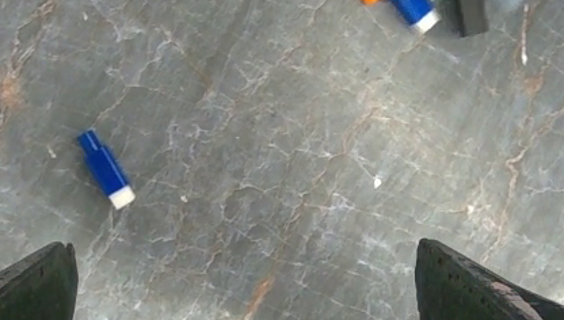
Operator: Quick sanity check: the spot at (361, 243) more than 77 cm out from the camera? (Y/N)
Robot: N
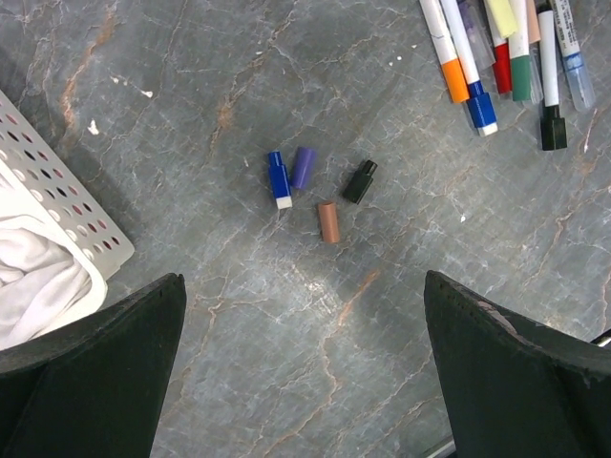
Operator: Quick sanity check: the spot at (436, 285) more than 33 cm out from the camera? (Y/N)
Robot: N
